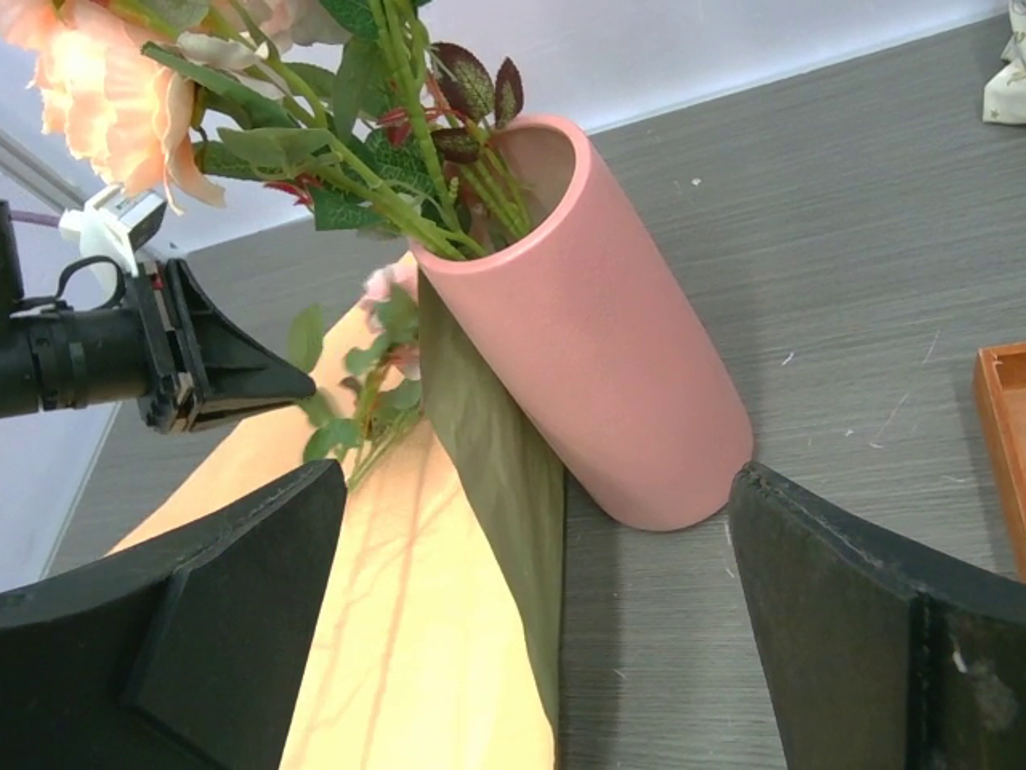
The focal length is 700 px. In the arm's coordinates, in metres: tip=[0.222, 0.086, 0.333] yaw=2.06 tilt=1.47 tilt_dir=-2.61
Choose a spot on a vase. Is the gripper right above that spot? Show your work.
Vase: at (569, 305)
Spot straight below the gripper: (773, 708)
Gap right in the picture ≈ -0.023 m
Gap up in the picture ≈ 0.123 m
Picture right, in the arm's axes = (cos(yaw), sin(yaw)) = (cos(2.06), sin(2.06)) = (-0.470, 0.883)
Picture up, in the arm's axes = (-sin(yaw), cos(yaw)) = (-0.883, -0.470)
Move = gap right * picture right + gap up * picture up = -0.023 * (-0.470, 0.883) + 0.123 * (-0.883, -0.470) = (-0.098, -0.078) m
New position = tip + move = (0.222, 0.086) + (-0.098, -0.078) = (0.124, 0.008) m
Distance to move = sqrt((-0.098)^2 + (-0.078)^2) = 0.125 m
Lined up (within 0.02 m)? 0.125 >= 0.02, so no
